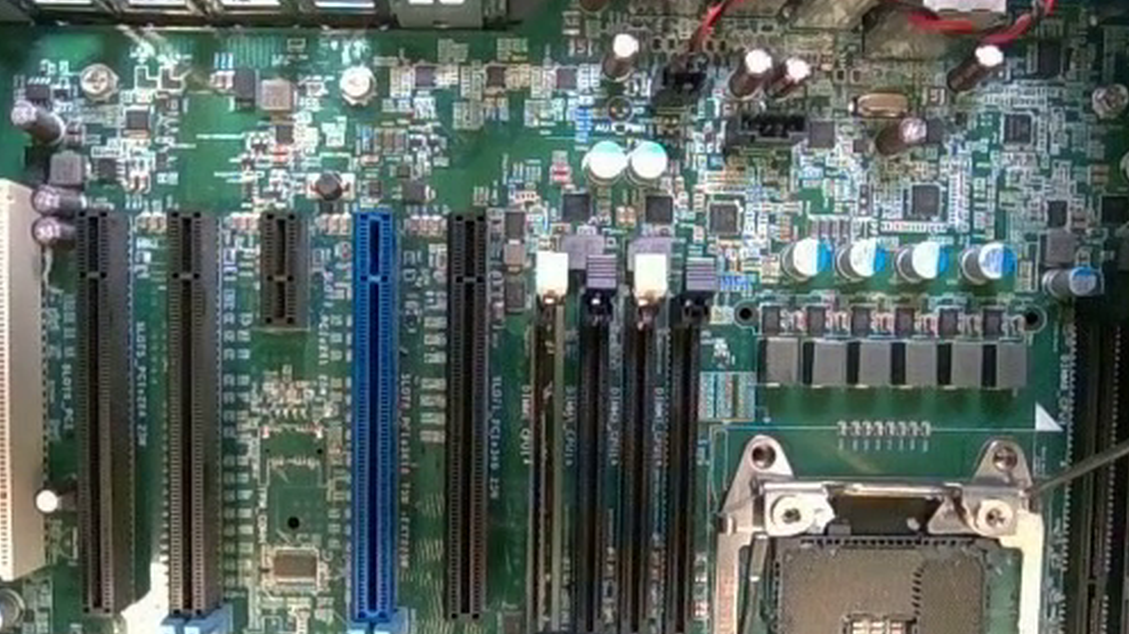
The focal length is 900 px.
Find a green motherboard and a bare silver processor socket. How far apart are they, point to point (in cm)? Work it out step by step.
Green motherboard: pixel (299, 514), depth ~ 21.0 cm
Bare silver processor socket: pixel (881, 628), depth ~ 20.9 cm
Gap in the image plane ~ 13.9 cm
Depth gap = 21.0 - 20.9 = 0.1 cm
Distance = sqrt(gap in the image plane**2 + depth gap**2) = sqrt(13.9**2 + 0.1**2) = 13.9 cm
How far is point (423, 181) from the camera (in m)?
0.206
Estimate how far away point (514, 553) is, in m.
0.210
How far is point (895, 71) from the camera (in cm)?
20.4
